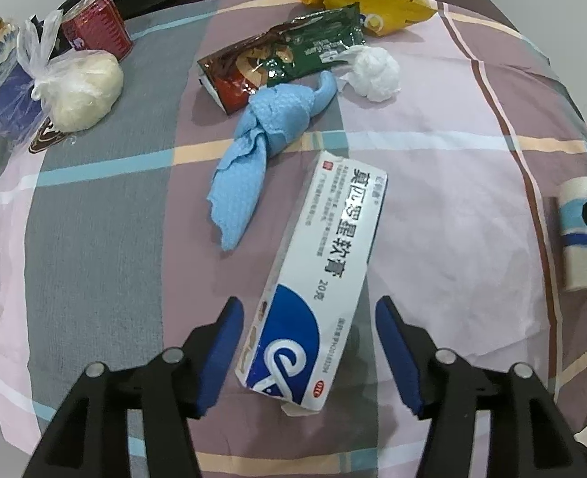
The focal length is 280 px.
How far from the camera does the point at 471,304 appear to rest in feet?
0.476

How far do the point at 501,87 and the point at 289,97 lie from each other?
8.96 inches

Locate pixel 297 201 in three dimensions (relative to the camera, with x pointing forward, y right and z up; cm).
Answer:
(16.1, 0.2, 2.2)

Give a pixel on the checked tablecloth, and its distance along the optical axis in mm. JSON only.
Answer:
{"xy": [91, 235], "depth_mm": 167}

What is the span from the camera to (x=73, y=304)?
0.154 metres

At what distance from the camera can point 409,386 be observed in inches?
2.85

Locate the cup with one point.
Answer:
(584, 235)

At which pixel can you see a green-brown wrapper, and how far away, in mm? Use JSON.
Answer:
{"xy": [283, 58], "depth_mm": 181}

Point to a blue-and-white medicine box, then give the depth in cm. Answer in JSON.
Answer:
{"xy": [332, 258], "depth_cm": 13.5}

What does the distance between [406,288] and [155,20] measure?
1.303ft

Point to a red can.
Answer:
[99, 28]

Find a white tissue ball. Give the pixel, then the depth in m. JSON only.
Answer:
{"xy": [375, 74], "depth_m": 0.165}

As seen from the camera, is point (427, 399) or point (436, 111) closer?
point (427, 399)

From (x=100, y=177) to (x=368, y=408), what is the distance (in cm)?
24.7

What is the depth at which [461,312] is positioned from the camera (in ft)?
0.474

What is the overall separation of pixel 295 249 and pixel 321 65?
157 millimetres

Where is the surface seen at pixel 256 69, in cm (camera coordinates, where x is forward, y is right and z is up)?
(17.6, -2.8, 12.3)

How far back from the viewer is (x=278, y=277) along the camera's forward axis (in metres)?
0.132

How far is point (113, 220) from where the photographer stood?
0.170 m

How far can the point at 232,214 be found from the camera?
15.2 cm

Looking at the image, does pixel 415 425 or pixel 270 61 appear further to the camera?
pixel 270 61

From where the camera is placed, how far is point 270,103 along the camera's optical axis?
149 millimetres

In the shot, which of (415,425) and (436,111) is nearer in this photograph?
(415,425)
